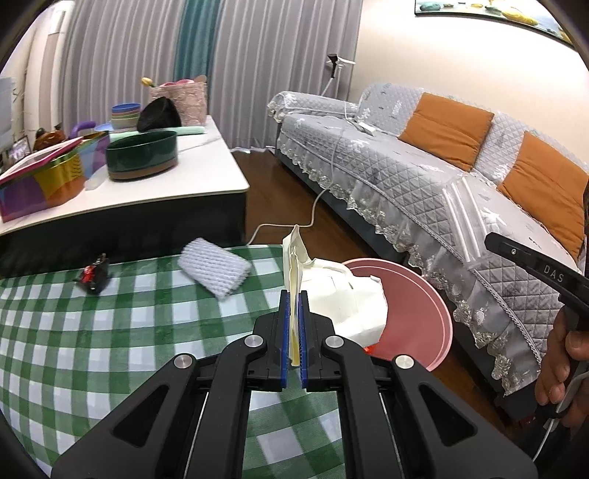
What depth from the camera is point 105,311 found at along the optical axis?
0.667 feet

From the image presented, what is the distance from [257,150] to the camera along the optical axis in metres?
2.021

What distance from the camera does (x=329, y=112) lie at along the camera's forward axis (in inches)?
61.19

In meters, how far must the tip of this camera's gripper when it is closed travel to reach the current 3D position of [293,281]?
0.014

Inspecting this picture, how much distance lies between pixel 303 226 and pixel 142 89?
180.0 cm

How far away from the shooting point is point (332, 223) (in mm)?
1057

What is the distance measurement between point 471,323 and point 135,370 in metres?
0.700

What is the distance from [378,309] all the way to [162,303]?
24.5 cm

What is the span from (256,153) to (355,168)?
1.376m

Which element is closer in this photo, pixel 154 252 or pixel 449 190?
pixel 449 190

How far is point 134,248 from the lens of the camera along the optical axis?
0.892 feet

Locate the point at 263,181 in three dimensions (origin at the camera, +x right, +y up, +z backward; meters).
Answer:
(-0.202, 0.377, -1.399)

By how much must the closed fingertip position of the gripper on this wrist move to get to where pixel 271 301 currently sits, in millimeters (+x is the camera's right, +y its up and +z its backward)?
(-28, -41, -143)

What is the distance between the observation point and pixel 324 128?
3.396 ft

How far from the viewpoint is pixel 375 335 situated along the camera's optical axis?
0.177 metres

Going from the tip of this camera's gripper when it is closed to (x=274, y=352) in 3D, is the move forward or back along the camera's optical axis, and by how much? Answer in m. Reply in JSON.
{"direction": "back", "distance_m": 0.056}

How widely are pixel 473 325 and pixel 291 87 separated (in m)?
2.241

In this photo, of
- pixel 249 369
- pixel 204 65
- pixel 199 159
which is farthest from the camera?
pixel 204 65

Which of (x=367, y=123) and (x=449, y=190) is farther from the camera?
(x=367, y=123)

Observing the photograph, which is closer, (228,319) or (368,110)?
(228,319)

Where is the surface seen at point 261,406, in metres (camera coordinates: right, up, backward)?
(-0.031, -0.153, -0.167)

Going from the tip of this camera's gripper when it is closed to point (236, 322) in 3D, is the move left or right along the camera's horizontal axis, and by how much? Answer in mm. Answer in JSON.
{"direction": "left", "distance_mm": 66}

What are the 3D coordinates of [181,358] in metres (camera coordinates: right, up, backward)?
(-0.040, -0.041, -0.064)

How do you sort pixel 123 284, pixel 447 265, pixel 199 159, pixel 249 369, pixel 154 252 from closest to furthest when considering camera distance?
pixel 249 369 < pixel 123 284 < pixel 154 252 < pixel 199 159 < pixel 447 265

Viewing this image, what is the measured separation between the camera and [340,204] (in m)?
0.988

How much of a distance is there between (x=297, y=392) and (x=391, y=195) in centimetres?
67.0

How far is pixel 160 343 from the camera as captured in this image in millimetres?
197
